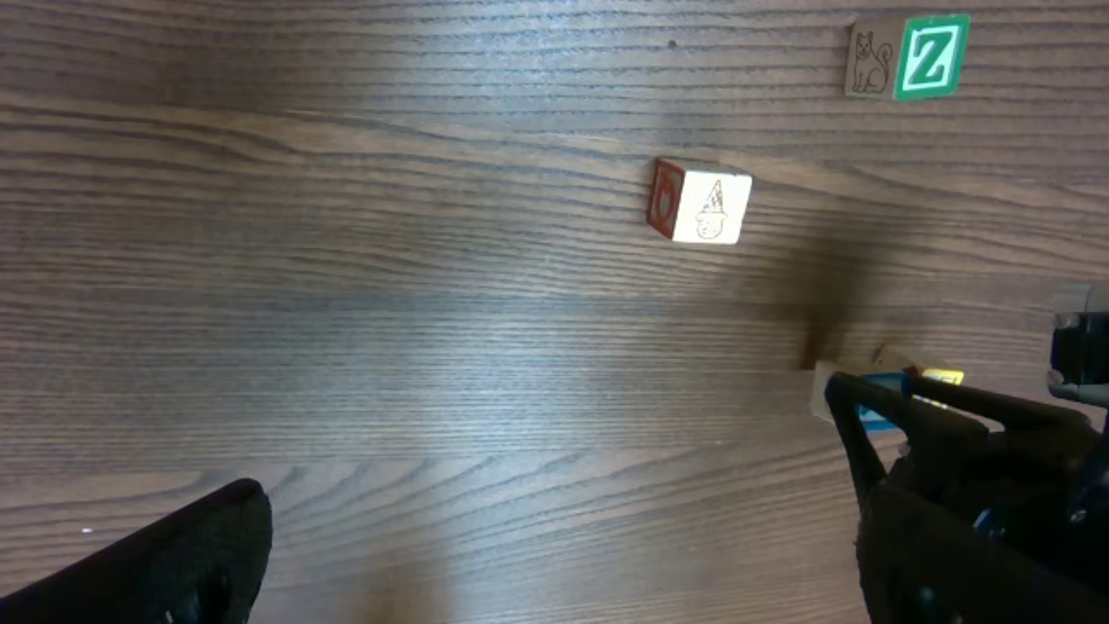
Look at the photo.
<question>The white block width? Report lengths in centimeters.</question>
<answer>It measures about 3.8 cm.</answer>
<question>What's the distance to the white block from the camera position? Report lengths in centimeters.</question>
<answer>Depth: 22.6 cm.</answer>
